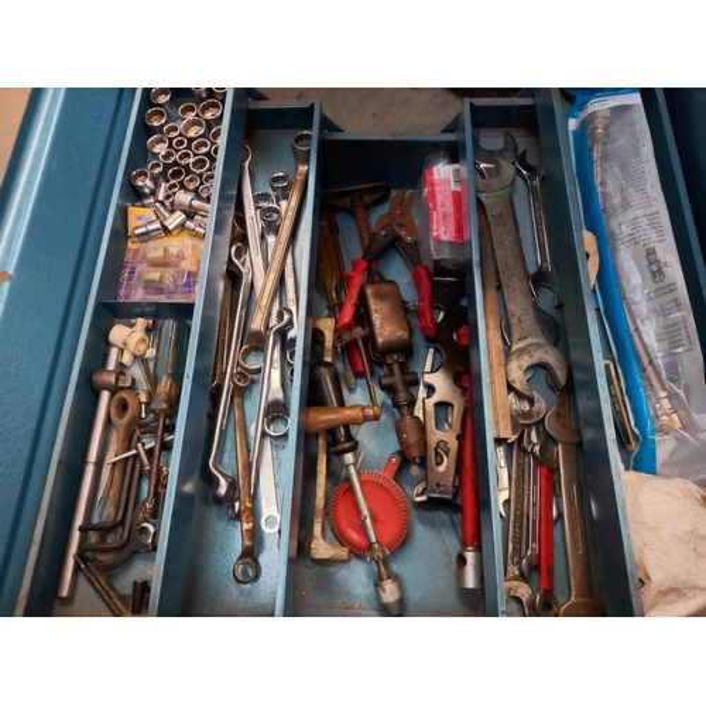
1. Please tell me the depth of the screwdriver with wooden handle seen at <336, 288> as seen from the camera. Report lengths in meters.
0.771 m
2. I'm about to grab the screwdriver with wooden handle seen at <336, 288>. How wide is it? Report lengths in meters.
0.026 m
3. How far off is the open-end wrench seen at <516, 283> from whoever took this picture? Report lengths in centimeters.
73.6 cm
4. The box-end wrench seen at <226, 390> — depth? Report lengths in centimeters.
69.6 cm
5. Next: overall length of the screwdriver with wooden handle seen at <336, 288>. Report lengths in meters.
0.198 m
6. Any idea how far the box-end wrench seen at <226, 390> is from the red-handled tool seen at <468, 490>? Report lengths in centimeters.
25.9 cm
